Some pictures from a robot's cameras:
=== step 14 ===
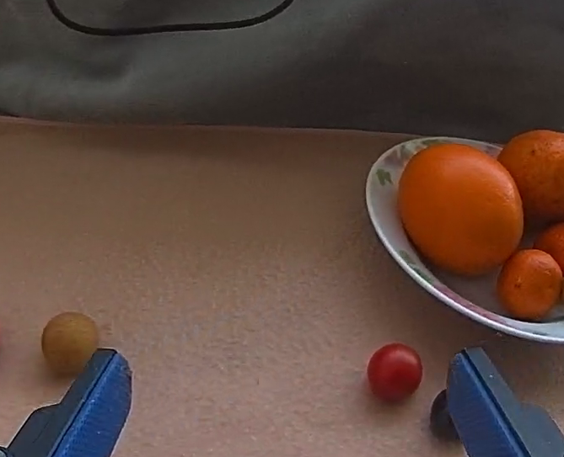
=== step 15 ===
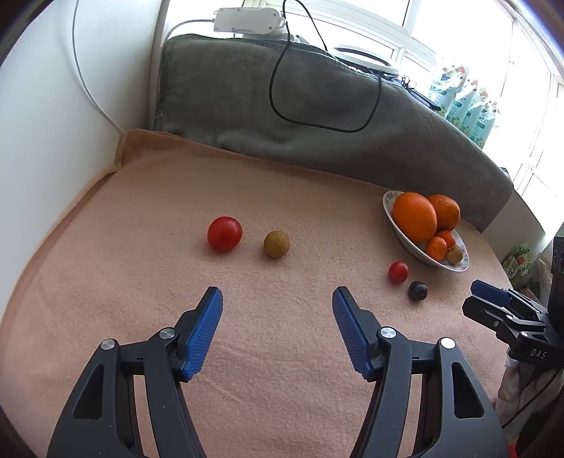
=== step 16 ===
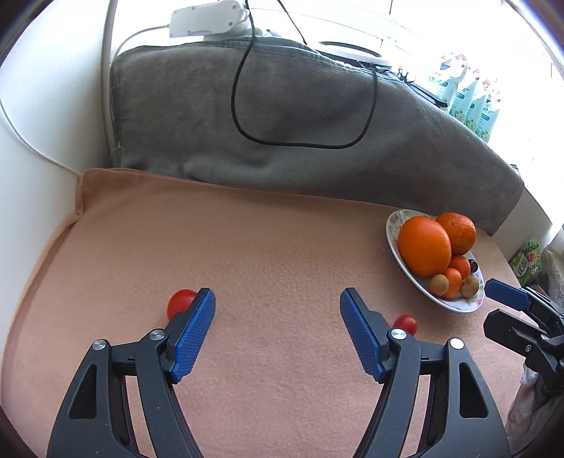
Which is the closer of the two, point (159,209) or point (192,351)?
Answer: point (192,351)
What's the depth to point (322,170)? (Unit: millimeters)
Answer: 250 mm
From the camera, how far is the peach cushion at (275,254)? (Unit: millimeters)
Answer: 219 mm
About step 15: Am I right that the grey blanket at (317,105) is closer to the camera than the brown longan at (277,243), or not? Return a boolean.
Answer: false
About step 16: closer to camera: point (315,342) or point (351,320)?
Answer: point (351,320)
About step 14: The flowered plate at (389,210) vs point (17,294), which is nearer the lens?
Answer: point (17,294)
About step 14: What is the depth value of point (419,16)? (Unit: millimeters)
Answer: 291 mm
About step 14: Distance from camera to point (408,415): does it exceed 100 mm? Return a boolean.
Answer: true
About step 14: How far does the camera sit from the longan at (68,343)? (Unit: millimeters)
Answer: 195 mm
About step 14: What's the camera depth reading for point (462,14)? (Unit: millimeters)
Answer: 294 mm
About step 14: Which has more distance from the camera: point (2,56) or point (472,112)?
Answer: point (472,112)
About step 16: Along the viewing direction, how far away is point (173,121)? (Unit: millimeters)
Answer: 223 mm
